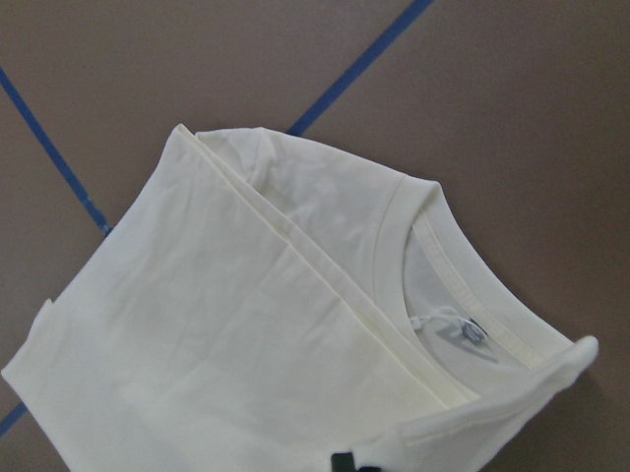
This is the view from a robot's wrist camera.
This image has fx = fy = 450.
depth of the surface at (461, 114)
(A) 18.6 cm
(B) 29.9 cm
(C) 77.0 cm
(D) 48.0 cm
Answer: (B)
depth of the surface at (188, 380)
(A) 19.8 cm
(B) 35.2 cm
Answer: (B)
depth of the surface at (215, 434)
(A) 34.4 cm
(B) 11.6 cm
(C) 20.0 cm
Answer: (A)
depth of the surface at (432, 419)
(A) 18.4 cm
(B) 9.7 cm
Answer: (A)
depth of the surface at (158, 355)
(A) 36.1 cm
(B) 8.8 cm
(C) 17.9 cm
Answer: (A)
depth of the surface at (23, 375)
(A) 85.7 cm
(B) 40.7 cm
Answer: (B)
